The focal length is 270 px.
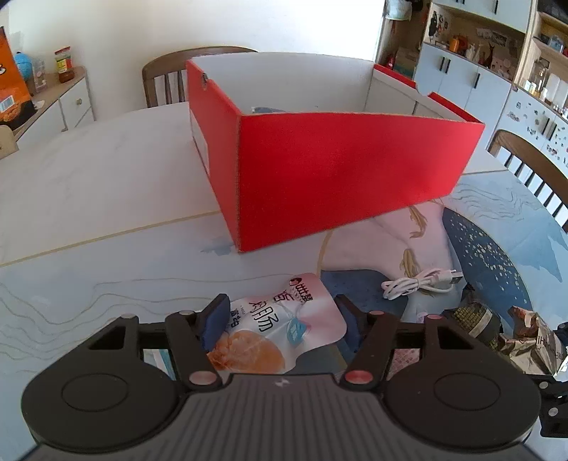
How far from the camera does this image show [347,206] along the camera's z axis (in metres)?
0.210

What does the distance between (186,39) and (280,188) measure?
99.5 centimetres

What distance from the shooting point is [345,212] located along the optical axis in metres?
0.217

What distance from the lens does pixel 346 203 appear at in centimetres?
20.7

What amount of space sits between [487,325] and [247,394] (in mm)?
163

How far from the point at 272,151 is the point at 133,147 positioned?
0.259 meters

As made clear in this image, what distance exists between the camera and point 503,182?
35.9 cm

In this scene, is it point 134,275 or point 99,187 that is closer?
point 134,275

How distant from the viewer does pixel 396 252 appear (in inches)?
8.52

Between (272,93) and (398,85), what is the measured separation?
178mm

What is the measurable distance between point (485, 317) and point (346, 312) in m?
0.108

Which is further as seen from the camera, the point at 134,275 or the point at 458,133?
the point at 458,133

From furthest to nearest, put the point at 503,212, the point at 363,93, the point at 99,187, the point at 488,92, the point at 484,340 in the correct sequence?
the point at 488,92, the point at 363,93, the point at 503,212, the point at 99,187, the point at 484,340

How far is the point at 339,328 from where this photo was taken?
126 mm

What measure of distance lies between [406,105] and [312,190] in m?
0.252

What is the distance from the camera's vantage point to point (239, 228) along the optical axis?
178 mm

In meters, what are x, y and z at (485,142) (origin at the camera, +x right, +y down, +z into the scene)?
(1.628, -0.750, 1.555)

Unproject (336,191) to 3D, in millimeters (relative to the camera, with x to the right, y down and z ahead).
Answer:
(40, -33, 190)

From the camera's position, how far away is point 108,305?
15.7 centimetres

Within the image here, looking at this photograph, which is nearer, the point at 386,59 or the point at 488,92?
the point at 488,92

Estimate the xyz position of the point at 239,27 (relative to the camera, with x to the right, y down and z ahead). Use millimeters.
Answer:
(-164, -815, 789)

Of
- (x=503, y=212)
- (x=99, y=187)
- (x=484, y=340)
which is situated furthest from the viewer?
(x=503, y=212)

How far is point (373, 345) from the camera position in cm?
7.4
